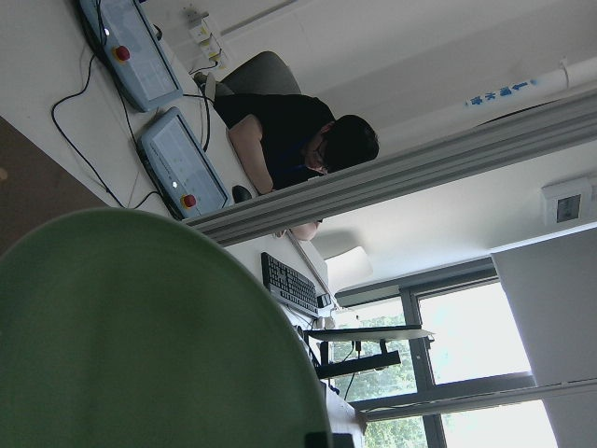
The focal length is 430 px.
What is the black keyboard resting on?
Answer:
A white desk
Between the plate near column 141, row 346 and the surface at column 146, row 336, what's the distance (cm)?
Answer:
0.5
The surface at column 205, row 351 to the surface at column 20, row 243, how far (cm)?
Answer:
8.8
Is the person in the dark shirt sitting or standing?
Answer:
Sitting
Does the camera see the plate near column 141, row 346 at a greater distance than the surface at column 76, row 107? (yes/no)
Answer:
no
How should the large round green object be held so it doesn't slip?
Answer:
Firmly by its rim
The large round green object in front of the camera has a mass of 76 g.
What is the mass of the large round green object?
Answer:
The large round green object has a mass of 76 g.
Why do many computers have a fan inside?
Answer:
The fan moves air through the computer to keep its parts from overheating.
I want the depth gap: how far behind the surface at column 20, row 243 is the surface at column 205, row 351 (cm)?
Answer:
2.6
